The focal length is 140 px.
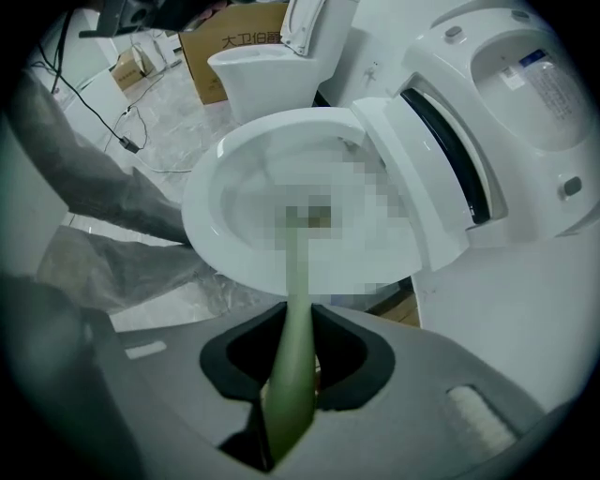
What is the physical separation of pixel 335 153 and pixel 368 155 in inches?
3.82

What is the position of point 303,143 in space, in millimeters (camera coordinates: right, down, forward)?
(10, -237, 326)

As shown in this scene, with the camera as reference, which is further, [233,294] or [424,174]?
[233,294]

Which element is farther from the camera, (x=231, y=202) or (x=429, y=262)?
(x=231, y=202)

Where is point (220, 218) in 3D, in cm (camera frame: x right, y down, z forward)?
(-13.0, -2.8, 21.5)

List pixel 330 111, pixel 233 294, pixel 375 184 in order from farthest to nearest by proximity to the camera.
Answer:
pixel 233 294, pixel 375 184, pixel 330 111

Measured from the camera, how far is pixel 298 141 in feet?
0.953

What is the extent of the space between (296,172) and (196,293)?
0.642m

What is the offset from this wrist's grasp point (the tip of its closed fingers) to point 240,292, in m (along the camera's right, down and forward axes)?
(-0.243, 0.188, 0.444)

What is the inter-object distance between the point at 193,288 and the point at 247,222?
0.493m

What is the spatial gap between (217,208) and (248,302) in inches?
18.59

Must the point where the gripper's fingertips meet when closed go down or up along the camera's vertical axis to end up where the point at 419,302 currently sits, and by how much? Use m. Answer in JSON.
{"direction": "down", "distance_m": 0.272}

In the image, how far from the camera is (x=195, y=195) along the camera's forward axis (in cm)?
18.9

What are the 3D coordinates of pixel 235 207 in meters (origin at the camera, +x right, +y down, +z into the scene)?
(-0.141, -0.063, 0.294)

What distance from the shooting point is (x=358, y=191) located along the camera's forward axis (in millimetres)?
374

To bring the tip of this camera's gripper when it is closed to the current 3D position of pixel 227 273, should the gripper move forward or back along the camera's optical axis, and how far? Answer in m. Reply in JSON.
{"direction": "forward", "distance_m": 0.075}

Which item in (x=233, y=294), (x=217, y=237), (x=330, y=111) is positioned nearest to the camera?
(x=217, y=237)

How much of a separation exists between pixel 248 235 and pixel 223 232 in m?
0.109

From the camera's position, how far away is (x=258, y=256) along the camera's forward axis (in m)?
0.193

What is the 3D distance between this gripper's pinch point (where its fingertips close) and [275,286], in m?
0.088

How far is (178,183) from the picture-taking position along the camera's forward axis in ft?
1.939

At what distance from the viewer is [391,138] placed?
0.752ft

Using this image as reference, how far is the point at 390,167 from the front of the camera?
0.243 metres

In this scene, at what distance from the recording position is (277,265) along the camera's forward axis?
0.195 meters

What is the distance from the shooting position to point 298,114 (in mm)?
246

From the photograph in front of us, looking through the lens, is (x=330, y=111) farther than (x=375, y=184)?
No
